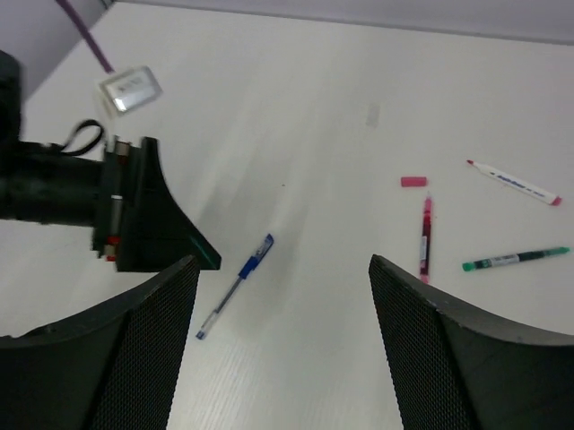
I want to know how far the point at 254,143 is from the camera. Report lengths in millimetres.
520
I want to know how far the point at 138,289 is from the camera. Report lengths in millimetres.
106
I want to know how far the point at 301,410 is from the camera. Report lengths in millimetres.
353
